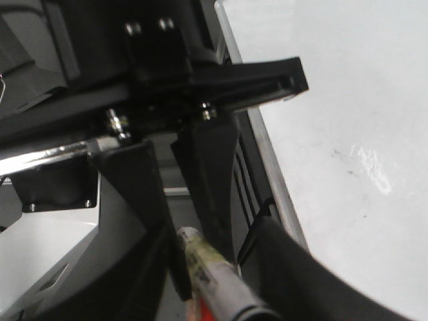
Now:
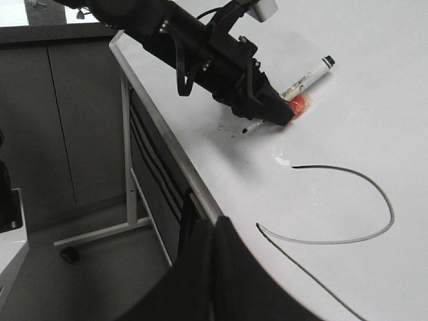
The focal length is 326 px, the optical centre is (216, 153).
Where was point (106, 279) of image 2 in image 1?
hidden
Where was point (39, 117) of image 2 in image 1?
hidden
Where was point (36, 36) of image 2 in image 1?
out of view
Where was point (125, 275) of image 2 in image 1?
hidden
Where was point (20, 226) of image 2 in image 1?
[94, 206]
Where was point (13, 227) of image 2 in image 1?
[87, 206]
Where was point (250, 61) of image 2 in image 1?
moved
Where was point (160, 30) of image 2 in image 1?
moved
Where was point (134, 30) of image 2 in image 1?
moved
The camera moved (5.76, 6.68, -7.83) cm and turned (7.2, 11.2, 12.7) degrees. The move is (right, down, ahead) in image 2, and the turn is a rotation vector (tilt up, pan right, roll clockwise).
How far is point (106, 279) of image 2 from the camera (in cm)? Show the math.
In image 1: hidden, so can't triangulate
Depth ≈ 118.6 cm
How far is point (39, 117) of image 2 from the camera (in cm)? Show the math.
In image 1: hidden, so can't triangulate
Depth ≈ 97.9 cm
